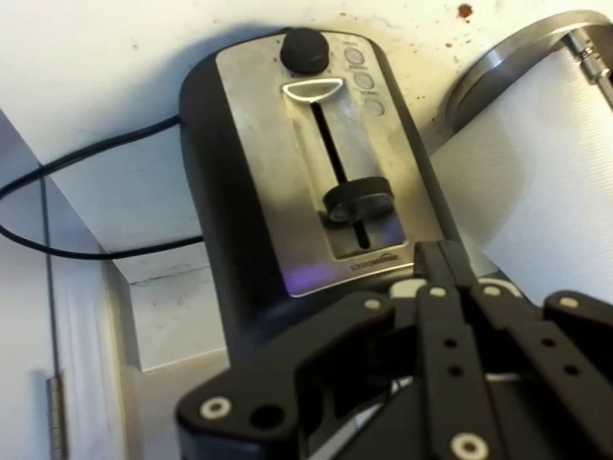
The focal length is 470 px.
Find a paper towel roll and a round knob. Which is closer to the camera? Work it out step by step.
Paper towel roll: at (557, 191), depth: about 38.0 cm
Round knob: at (304, 50), depth: about 26.9 cm
Depths: 26.9 < 38.0
Closer: round knob
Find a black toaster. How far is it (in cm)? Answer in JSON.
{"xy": [216, 172], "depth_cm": 26.8}
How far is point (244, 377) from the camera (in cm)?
9.4
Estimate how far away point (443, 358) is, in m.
0.09
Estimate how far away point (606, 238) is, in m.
0.36
